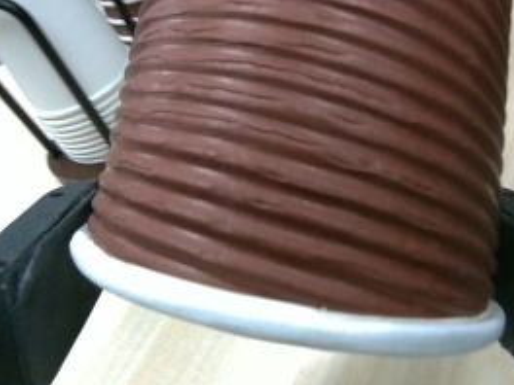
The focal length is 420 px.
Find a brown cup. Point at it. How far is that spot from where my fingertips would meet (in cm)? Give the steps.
Where the fingertips would meet: at (277, 197), depth: about 11.4 cm
Brown cup: at (316, 131), depth: about 5.6 cm
Ahead = object depth - fingertip depth = 5.6 - 11.4 = -5.8 cm
Right of the fingertips: about 0.0 cm
Down from the fingertips: about -1.3 cm
Total distance = sqrt(ahead^2 + right^2 + down^2) = sqrt((-5.8)^2 + 0.0^2 + (-1.3)^2) = 5.9 cm
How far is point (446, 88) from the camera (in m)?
0.060
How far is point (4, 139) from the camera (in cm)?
36.7
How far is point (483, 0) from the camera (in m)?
0.064
